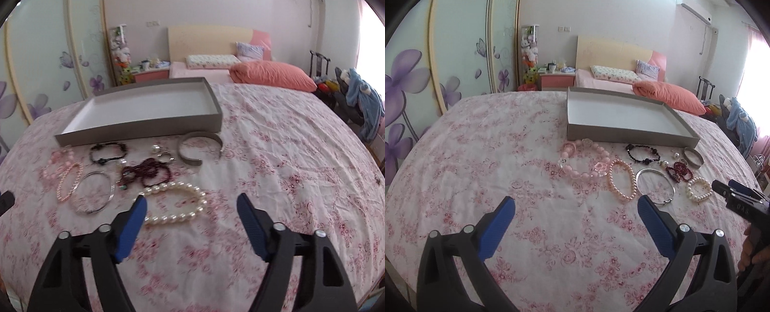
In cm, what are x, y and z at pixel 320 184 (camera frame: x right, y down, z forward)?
(18.2, 4.0, 16.2)

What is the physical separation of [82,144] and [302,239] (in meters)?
0.323

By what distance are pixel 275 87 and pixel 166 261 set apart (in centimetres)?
52.9

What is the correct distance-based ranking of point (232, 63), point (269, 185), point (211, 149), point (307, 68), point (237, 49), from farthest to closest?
point (307, 68) → point (237, 49) → point (232, 63) → point (211, 149) → point (269, 185)

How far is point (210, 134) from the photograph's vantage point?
233 millimetres

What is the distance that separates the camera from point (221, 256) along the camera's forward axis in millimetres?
118

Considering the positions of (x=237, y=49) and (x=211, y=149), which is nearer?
(x=211, y=149)

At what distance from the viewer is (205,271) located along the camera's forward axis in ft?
0.356

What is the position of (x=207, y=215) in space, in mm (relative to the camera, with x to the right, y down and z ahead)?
(15, 60, 149)

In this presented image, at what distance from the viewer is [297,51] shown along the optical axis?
171.4cm

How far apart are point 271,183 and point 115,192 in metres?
0.190

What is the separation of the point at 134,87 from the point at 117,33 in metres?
1.882

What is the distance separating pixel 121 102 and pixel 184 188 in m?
0.300

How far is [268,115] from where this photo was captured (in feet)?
0.932

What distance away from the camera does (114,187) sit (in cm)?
17.5

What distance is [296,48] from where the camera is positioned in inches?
65.80

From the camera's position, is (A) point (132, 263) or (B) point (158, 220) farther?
(B) point (158, 220)

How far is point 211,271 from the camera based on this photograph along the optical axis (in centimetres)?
10.8

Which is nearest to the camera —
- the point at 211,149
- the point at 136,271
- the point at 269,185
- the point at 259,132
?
the point at 136,271

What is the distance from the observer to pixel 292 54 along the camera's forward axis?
1775 mm

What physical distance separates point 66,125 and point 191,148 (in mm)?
284

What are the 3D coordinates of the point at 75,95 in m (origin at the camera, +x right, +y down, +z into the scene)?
(-1.136, -0.591, 1.104)

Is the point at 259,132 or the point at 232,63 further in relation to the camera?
the point at 232,63
